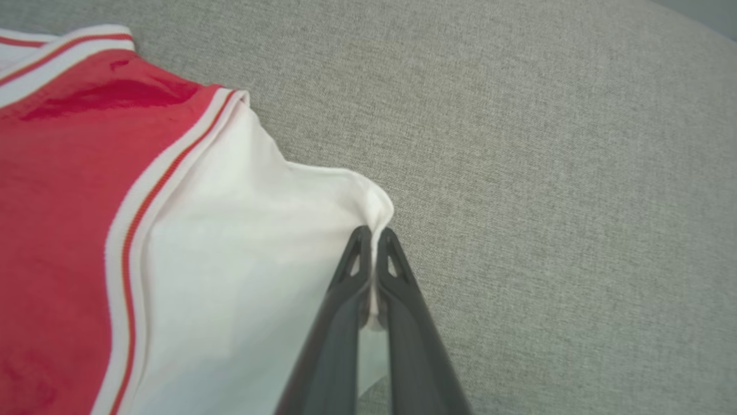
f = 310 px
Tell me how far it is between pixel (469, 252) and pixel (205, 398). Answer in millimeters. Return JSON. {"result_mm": 122}
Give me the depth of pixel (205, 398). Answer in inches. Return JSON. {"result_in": 4.4}
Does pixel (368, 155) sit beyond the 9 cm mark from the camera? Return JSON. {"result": true}
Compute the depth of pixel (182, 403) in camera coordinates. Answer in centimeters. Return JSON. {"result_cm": 10.9}
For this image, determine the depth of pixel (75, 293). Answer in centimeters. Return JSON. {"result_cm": 10.9}
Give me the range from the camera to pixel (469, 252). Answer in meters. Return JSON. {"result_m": 0.146}
